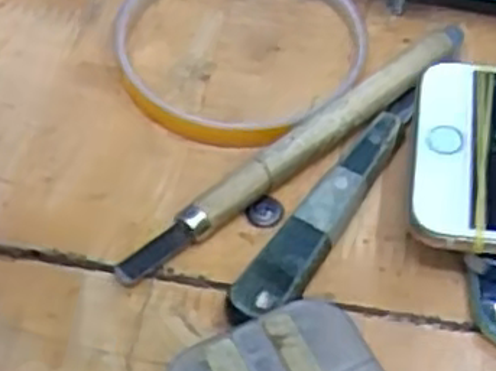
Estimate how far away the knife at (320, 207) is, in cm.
26.3
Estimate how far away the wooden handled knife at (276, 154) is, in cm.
26.9
